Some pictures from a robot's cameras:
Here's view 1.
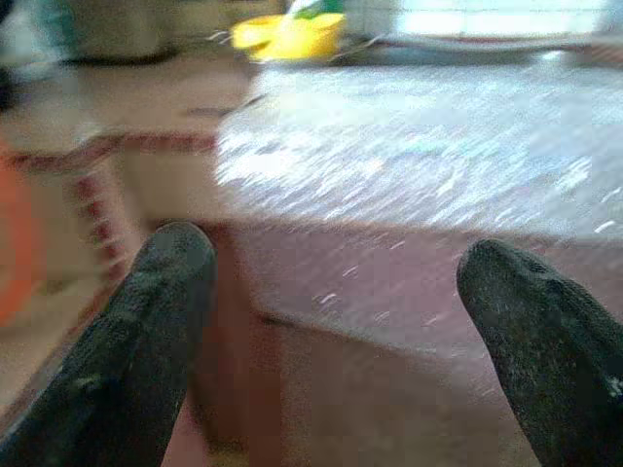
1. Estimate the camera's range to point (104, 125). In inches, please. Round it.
13 inches.
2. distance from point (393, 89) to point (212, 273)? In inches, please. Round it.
12 inches.
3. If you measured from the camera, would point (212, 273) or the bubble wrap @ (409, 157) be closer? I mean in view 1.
Point (212, 273).
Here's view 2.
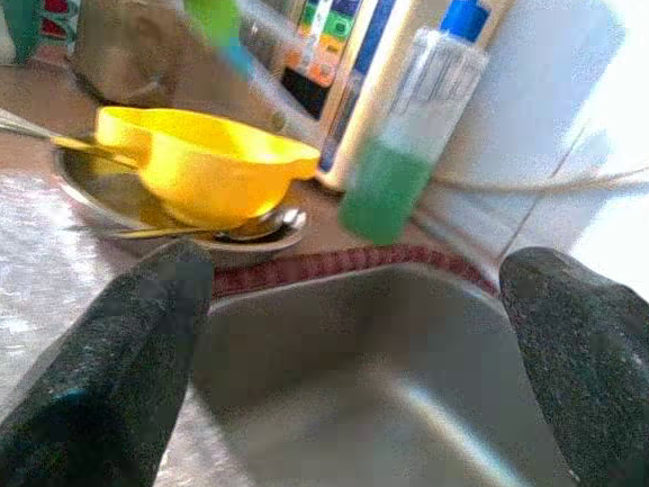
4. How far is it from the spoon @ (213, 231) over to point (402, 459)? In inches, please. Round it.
11 inches.
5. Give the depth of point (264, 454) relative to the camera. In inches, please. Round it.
14 inches.
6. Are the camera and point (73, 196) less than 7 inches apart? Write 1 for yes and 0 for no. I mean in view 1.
0
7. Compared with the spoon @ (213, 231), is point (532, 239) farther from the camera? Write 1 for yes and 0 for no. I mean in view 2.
1
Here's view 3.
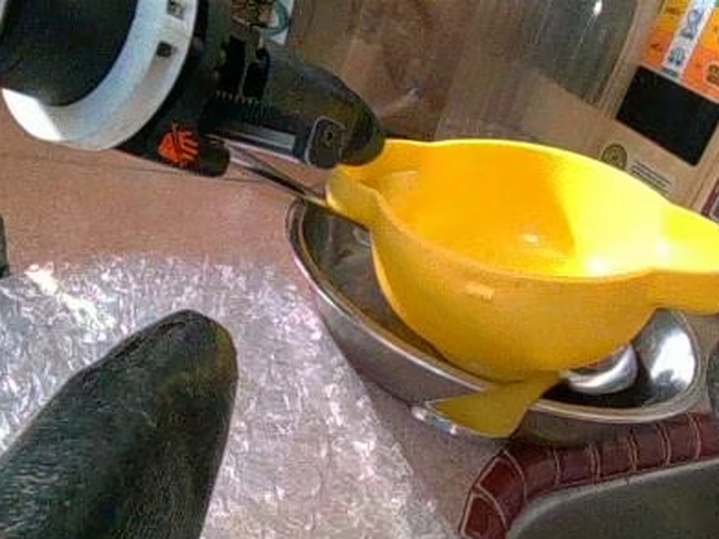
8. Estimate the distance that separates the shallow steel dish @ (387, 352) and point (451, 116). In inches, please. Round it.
10 inches.
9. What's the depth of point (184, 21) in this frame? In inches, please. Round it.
7 inches.
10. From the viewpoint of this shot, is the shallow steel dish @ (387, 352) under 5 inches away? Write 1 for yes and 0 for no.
0
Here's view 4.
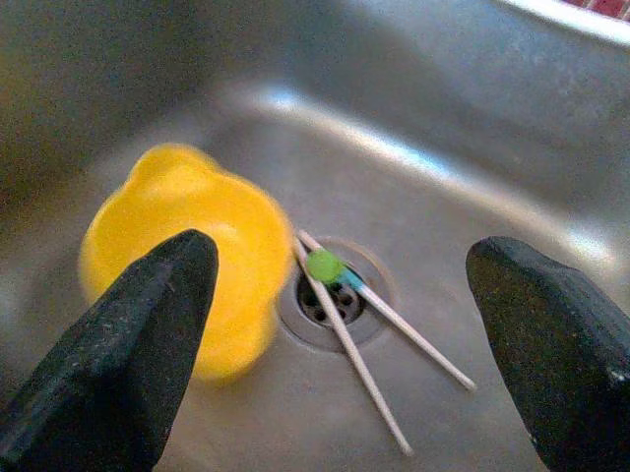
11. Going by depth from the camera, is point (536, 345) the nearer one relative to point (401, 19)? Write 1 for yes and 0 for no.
1
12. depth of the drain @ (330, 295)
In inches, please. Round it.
11 inches.
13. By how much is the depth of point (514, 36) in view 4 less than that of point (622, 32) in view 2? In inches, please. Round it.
7 inches.
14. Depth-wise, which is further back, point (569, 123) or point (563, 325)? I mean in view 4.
Point (569, 123).
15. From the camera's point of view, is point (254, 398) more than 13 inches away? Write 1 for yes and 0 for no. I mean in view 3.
0
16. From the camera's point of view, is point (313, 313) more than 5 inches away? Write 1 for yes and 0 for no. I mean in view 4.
1
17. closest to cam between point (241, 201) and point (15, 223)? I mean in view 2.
Point (15, 223).
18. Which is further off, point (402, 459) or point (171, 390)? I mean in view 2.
Point (402, 459).
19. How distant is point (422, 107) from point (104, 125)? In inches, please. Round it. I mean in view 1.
10 inches.
